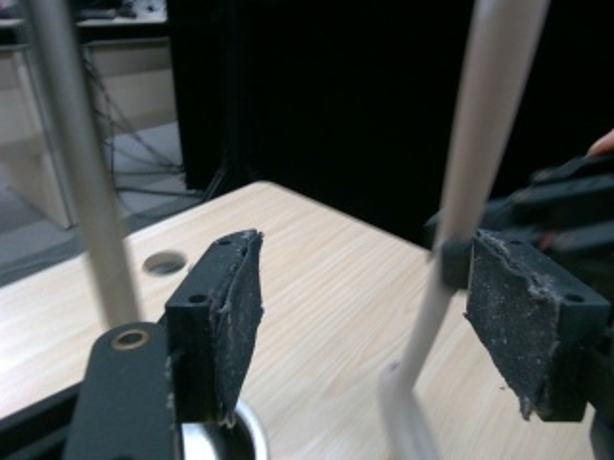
distance camera to the spot at pixel column 355, row 146: 118.5 centimetres
distance from camera to the spot at pixel column 482, row 137: 13.5 centimetres
the spoon handle seen at column 472, row 163 distance from lens: 14.2 centimetres
camera range to the spot at pixel column 39, row 135: 140.2 centimetres
